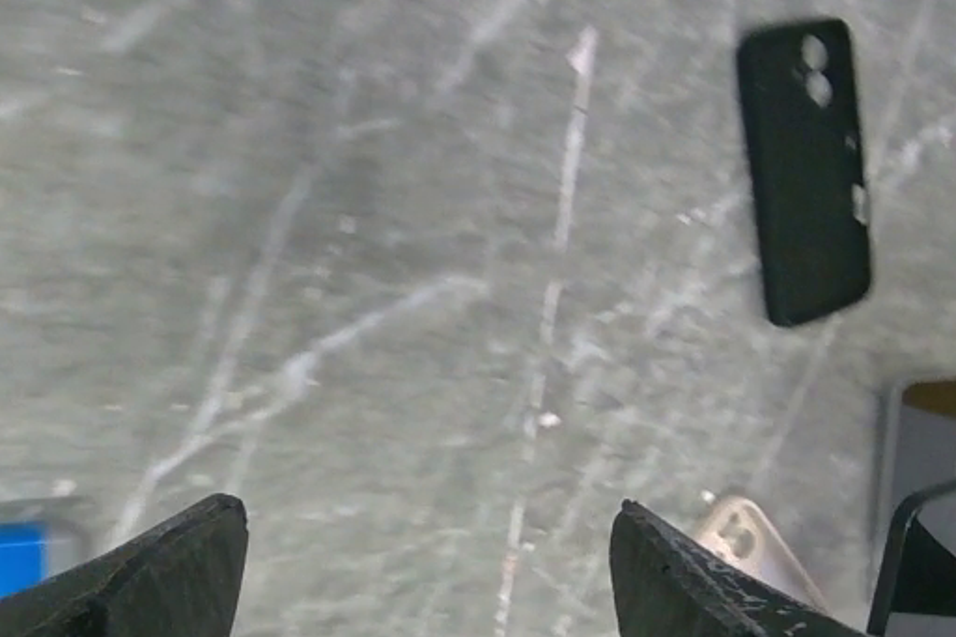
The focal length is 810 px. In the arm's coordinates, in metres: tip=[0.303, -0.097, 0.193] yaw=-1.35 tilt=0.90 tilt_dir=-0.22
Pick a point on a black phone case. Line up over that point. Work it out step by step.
Black phone case: at (803, 124)
Going straight down, the gripper lands at: (218, 421)
Gap right in the image ≈ 0.297 m
Gap up in the image ≈ 0.145 m
Image right, in the arm's axes = (cos(yaw), sin(yaw)) = (cos(-1.35), sin(-1.35)) = (0.219, -0.976)
Image up, in the arm's axes = (-sin(yaw), cos(yaw)) = (0.976, 0.219)
Move = gap right · image right + gap up · image up = 0.297 · (0.219, -0.976) + 0.145 · (0.976, 0.219) = (0.207, -0.258) m
New position = tip + move = (0.303, -0.097) + (0.207, -0.258) = (0.510, -0.355) m
Length of the move = √(0.207² + (-0.258)²) = 0.331 m
Lined up already (within 0.02 m)? 0.331 ≥ 0.02, so no
